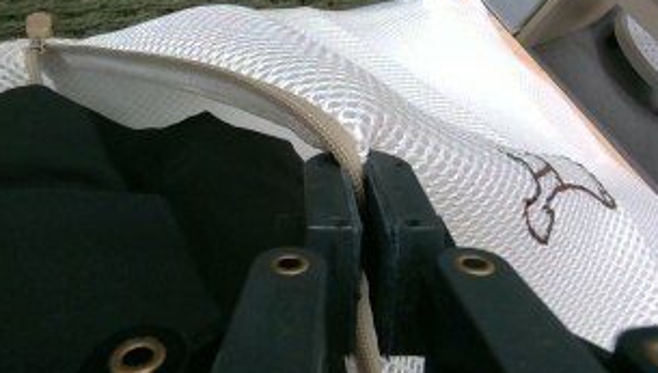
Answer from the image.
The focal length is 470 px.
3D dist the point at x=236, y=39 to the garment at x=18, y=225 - 4 inches.
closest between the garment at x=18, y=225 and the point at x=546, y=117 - The garment at x=18, y=225.
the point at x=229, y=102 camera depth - 6 inches.
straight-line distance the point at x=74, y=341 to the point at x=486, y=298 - 5 inches.
